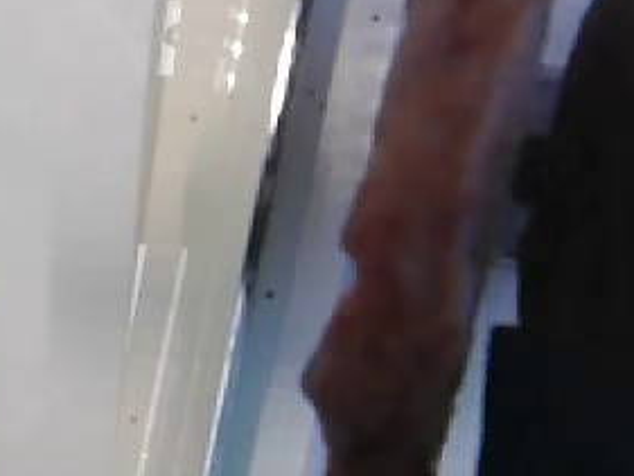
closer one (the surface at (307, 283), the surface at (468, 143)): The surface at (468, 143).
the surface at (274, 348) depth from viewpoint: 8 in.
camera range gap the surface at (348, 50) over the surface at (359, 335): 3 in.
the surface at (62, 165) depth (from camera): 8 in.
